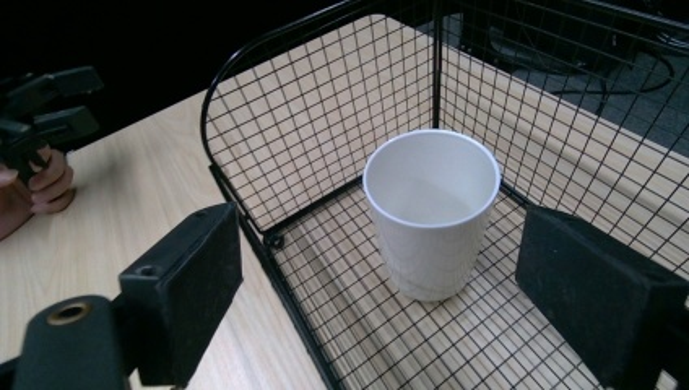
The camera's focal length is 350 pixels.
Is the plain white plastic cup @ (x=431, y=213) nearer than 0.46 meters to the camera or not? Reply YES or NO.
Answer: YES
Between the surface at (x=563, y=160) and the surface at (x=377, y=132), how much farther out is the latter?
Answer: 0.069 meters behind.
What depth would a depth sensor at the camera report for the surface at (x=101, y=346)?
Answer: I'd say 0.049 meters.
Need to know if the surface at (x=273, y=78) is further from the camera than the surface at (x=441, y=132). Reply YES or NO.
Answer: YES
what is distance of the surface at (x=251, y=130) to the camera
Answer: 0.432 meters, roughly.
The surface at (x=444, y=246) is how far from the camera?
Answer: Close to 0.184 meters.
